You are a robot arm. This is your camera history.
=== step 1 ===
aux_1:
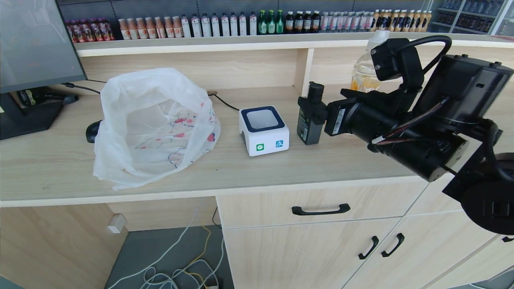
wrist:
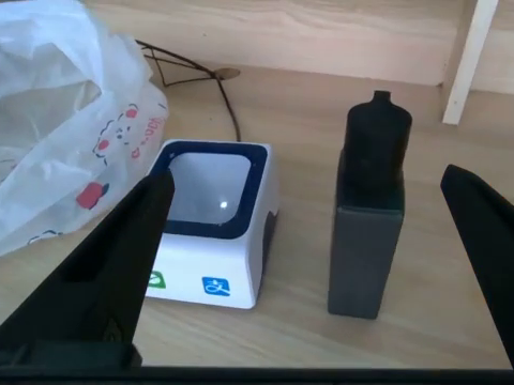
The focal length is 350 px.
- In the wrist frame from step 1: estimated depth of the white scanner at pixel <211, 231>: 0.234 m
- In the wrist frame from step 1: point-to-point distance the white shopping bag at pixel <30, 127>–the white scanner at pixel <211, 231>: 0.373 m
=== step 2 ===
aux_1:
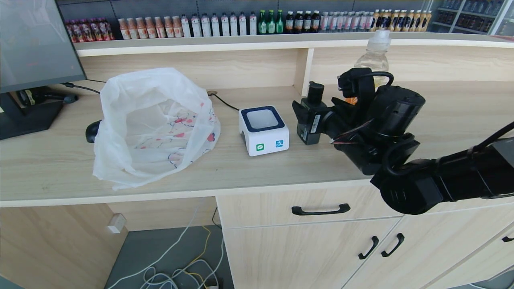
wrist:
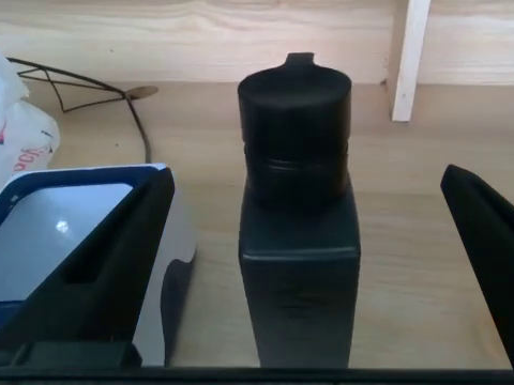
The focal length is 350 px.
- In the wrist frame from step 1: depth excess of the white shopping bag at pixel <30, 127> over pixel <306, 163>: 0.103 m
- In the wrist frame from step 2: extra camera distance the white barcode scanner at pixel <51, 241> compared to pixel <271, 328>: 0.061 m
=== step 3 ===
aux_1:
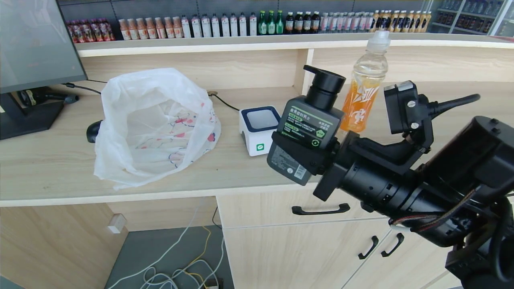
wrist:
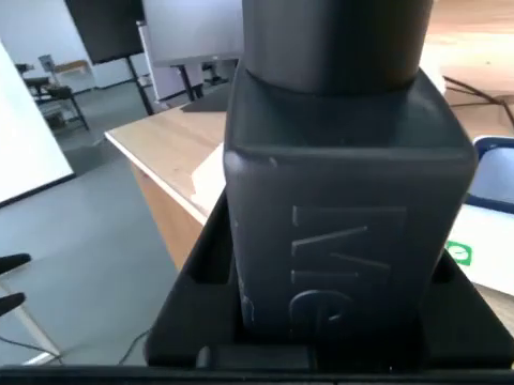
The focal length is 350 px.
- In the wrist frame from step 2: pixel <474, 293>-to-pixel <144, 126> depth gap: 0.220 m
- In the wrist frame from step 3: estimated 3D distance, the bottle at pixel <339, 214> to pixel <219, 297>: 0.037 m
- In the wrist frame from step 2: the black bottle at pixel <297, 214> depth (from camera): 0.104 m
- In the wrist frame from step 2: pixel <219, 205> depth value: 0.282 m
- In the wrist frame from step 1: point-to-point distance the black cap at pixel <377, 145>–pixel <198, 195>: 0.139 m
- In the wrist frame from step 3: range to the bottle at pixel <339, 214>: 0.052 m
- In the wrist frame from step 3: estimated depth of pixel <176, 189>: 0.553 m
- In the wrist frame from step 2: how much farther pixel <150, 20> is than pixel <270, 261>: 0.367 m
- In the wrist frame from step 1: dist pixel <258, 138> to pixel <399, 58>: 0.233 m
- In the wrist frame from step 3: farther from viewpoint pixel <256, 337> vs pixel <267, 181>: pixel <256, 337>
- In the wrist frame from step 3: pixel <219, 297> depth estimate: 0.076 m
